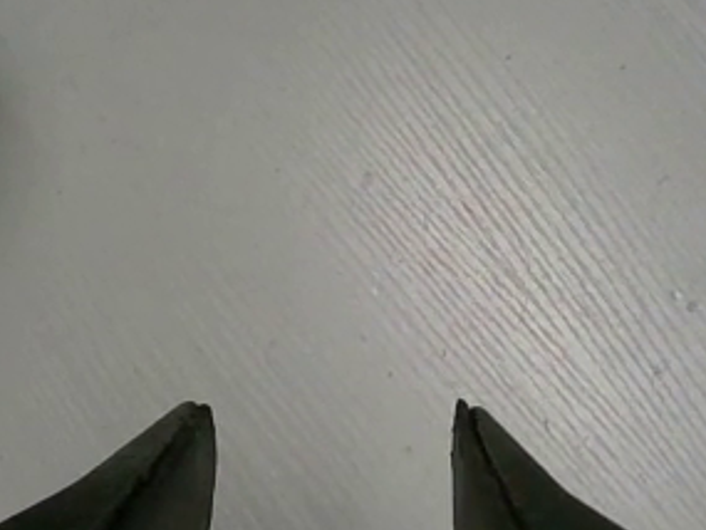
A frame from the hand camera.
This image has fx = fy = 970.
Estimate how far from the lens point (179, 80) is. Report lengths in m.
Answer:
Somewhere near 0.325 meters.
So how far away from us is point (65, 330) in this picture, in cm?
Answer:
I'd estimate 31.0 centimeters.
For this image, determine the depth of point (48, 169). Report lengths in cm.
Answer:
It's 32.2 centimeters away.
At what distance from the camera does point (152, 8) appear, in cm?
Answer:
Its depth is about 33.1 centimeters.
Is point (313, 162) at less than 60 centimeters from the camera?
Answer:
Yes.
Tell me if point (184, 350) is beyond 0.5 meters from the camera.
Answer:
No.
